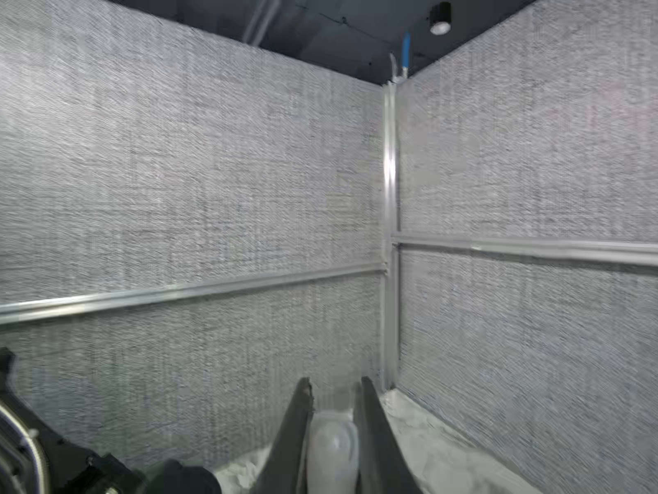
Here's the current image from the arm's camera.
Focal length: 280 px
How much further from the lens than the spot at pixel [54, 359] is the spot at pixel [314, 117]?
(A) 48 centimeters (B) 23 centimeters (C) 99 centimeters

(B)

